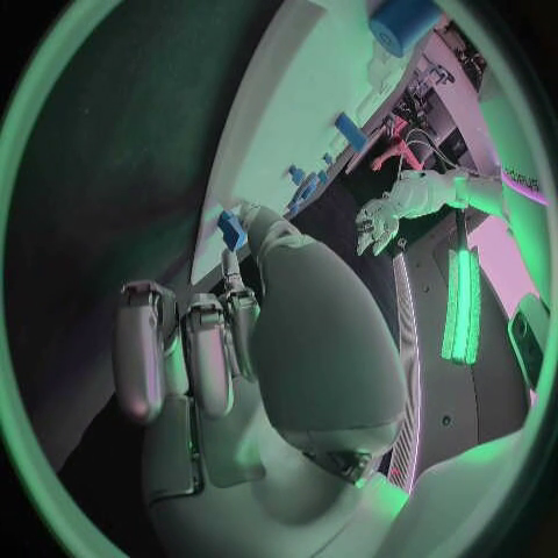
nearer to lens (pixel x=194, y=245 / pixel x=294, y=138):
Pixel x=294, y=138
measured depth of pixel x=412, y=260:
1.840m
viewer distance to pixel x=387, y=297:
1.571m
